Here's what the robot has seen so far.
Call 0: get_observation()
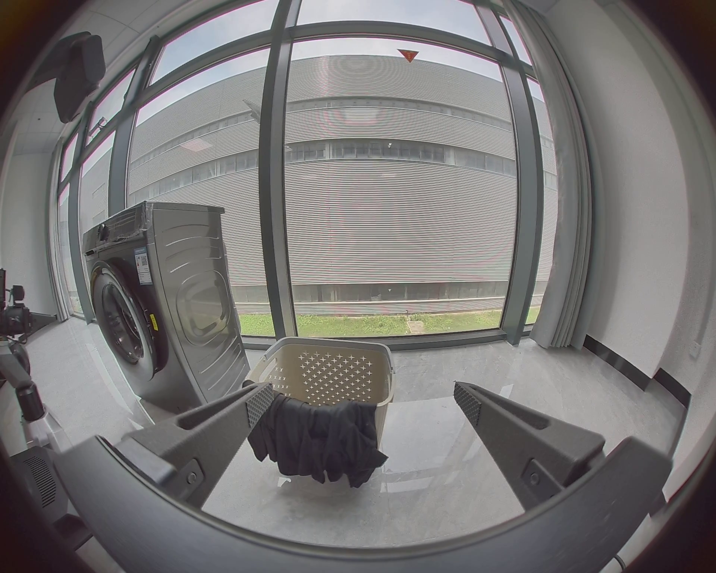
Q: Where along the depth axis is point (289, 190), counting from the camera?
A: 947 mm
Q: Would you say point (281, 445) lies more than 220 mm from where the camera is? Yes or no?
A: Yes
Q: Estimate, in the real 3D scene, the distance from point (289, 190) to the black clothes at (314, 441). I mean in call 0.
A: 1081 mm
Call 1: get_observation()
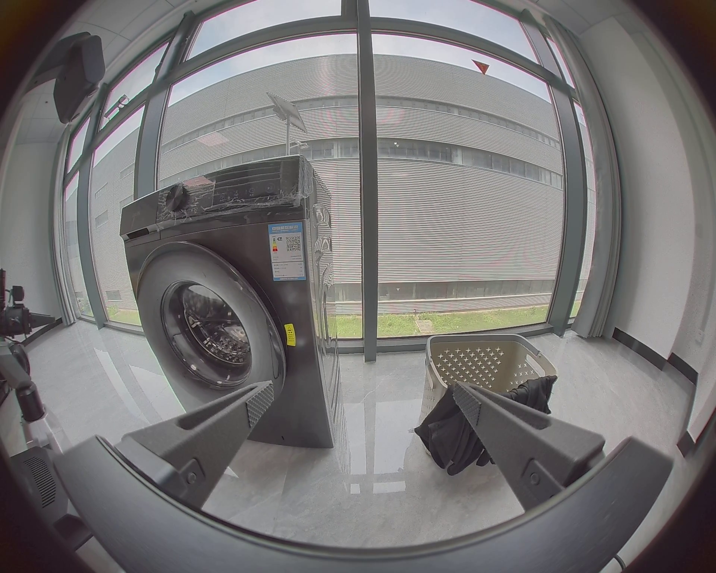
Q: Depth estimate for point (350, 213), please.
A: 951 mm
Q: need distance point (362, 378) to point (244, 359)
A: 590 mm
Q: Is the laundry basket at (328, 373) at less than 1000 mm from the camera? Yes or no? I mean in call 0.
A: Yes
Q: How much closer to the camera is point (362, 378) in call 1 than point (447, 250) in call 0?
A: 152 mm
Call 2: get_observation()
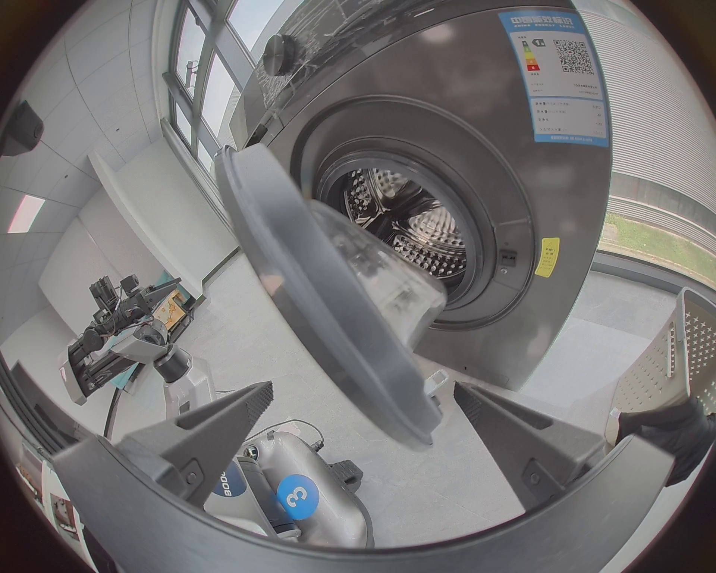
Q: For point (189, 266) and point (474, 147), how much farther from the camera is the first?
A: 2515 mm
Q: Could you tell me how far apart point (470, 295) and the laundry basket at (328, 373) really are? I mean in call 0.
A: 1000 mm
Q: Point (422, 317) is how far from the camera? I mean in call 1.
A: 1144 mm
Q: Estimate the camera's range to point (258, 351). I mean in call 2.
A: 1053 mm
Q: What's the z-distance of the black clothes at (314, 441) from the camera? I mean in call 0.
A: 374 mm
